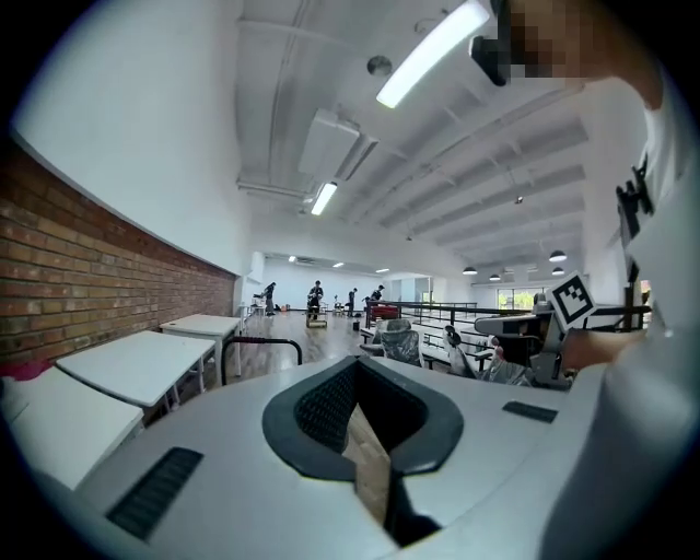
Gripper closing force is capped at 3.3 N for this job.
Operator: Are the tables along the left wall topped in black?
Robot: No, their tops are white.
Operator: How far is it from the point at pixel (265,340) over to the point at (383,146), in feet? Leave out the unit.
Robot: 9.6
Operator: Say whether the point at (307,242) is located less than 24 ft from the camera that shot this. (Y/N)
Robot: Y
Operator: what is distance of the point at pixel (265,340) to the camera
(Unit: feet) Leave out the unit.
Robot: 3.1
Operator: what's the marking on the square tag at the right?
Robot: black and white fiducial-style pattern
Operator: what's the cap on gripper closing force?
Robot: The closing force is capped at 3.3 N.
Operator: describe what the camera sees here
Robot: A fisheye view of a large room with a brick lower wall, white tables on the left, chairs and railings on the right, and several people in the background.
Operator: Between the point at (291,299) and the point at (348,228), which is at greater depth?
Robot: point at (291,299)
